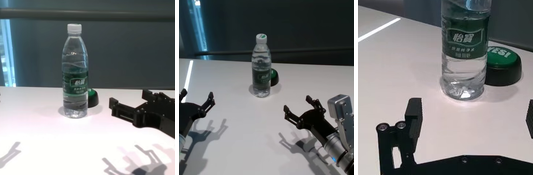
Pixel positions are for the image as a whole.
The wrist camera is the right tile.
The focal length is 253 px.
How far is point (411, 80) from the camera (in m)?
0.411
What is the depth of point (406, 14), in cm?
73.6
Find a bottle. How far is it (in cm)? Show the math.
Pixel: (465, 21)
Edges: (441, 9), (490, 9)
Size in the image = 490 - 441 = 49 px
True size ≈ 6.1 cm
Depth = focal length * true size / size in the image = 253 * 6.1 / 49 = 31.5 cm
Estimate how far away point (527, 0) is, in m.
0.946
